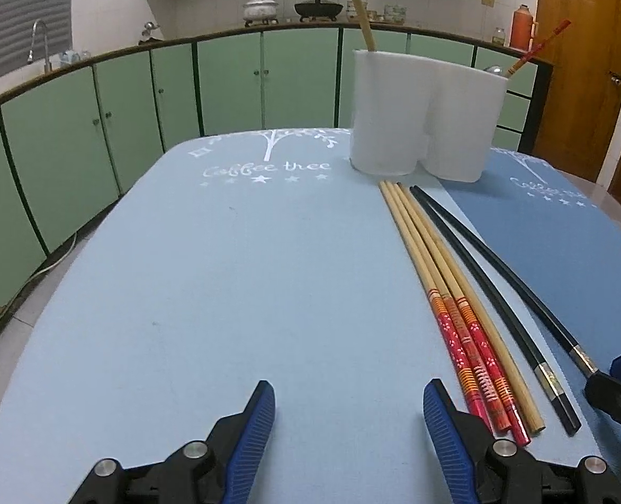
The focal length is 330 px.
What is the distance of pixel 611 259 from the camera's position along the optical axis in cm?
21.0

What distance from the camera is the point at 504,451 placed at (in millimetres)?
60

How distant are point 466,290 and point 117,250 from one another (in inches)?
9.80

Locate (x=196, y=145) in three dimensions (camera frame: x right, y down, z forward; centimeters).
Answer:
(-15.4, -14.6, 40.3)

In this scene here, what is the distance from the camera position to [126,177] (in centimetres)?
144.6

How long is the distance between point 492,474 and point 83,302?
0.235 meters

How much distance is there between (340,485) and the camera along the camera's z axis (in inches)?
3.77

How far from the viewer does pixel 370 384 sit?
132 millimetres

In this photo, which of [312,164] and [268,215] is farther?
[312,164]

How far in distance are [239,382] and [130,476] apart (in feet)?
0.245

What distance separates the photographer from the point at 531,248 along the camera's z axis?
0.708 ft

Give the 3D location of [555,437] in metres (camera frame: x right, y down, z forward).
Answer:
(0.111, 0.081, 0.097)

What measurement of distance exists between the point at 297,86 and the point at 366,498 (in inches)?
79.36

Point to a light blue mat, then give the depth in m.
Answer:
[222, 286], 0.186 m

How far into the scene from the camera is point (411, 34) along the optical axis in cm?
142.0

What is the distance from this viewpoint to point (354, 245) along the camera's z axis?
0.706 feet

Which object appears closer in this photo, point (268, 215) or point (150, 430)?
point (150, 430)

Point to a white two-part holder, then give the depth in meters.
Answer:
[423, 117], 0.277 meters

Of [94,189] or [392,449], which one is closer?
[392,449]
